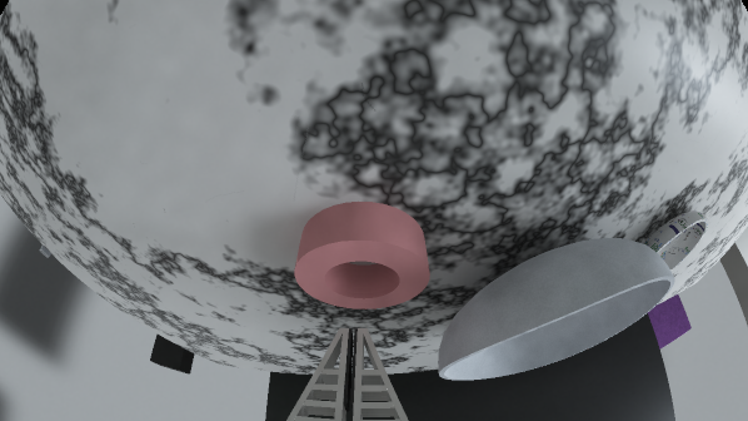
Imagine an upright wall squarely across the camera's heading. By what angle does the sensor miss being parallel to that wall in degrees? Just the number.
45
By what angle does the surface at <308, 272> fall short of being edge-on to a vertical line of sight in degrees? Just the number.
90
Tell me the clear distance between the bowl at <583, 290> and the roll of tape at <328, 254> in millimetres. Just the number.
23
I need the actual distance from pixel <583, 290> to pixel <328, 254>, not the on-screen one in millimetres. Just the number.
95
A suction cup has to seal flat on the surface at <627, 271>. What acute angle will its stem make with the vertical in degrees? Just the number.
85
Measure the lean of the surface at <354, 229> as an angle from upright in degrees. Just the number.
0
